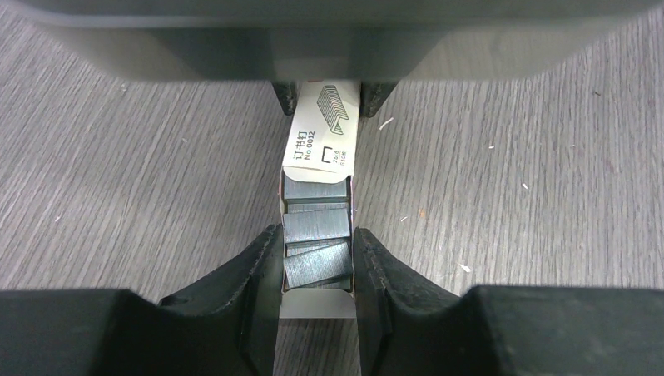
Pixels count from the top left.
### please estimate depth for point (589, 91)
7.3 inches

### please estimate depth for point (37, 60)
7.5 inches

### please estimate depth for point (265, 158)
6.7 inches

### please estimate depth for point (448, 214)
6.3 inches

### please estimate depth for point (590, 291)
1.4 inches

